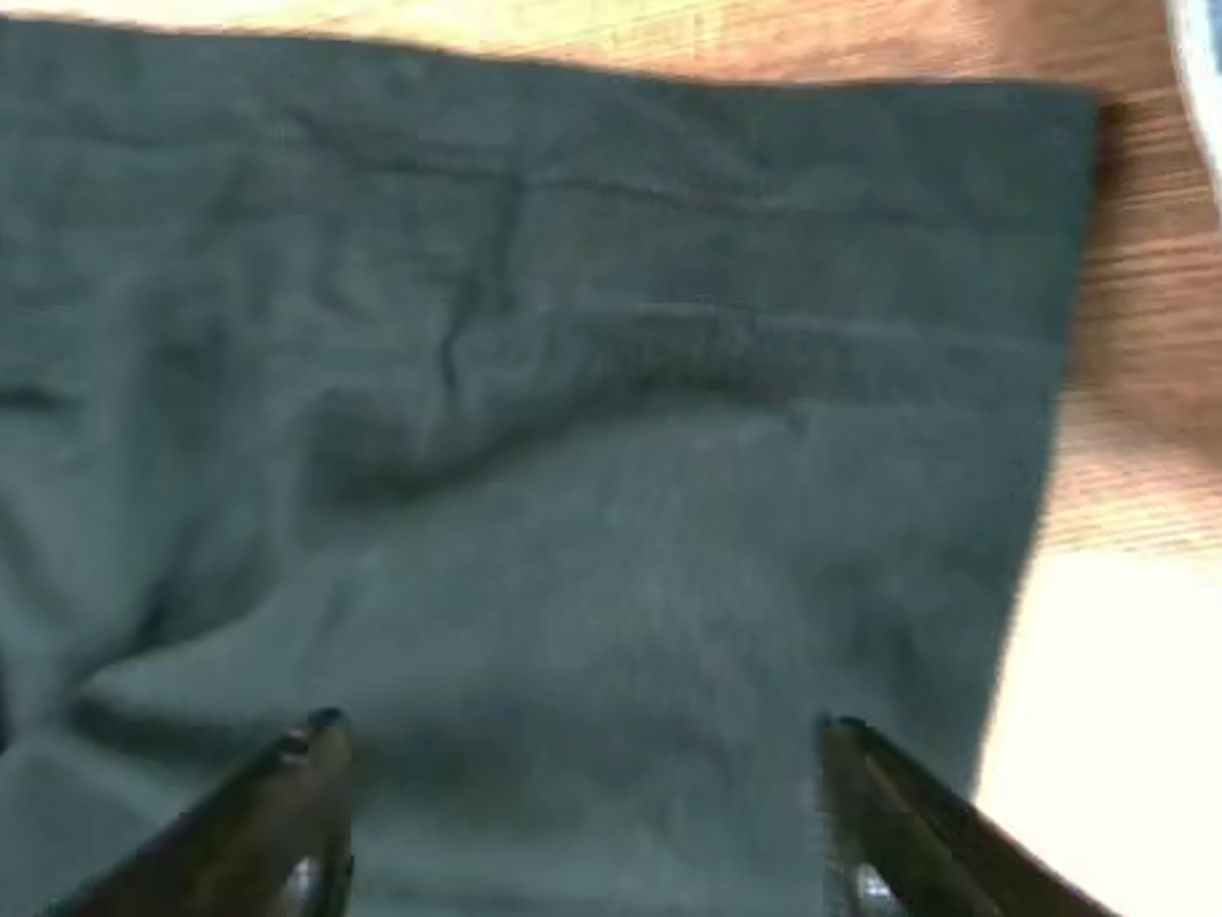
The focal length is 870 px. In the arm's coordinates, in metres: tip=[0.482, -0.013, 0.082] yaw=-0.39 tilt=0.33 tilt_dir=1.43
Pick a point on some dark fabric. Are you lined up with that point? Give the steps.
Dark fabric: pixel (438, 392)
Going straight down, the gripper lands at: (634, 567)
Gap right in the picture ≈ -0.041 m
Gap up in the picture ≈ 0.034 m
Picture right, in the arm's axes = (cos(yaw), sin(yaw)) = (cos(-0.39), sin(-0.39)) = (0.925, -0.380)
Picture up, in the arm's axes = (-sin(yaw), cos(yaw)) = (0.380, 0.925)
Move = gap right × picture right + gap up × picture up = -0.041 × (0.925, -0.380) + 0.034 × (0.380, 0.925) = (-0.025, 0.047) m
New position = tip + move = (0.482, -0.013) + (-0.025, 0.047) = (0.457, 0.034) m
Distance to move = √((-0.025)² + 0.047²) = 0.053 m
Lined up (within 0.02 m)? 0.053 ≥ 0.02, so no
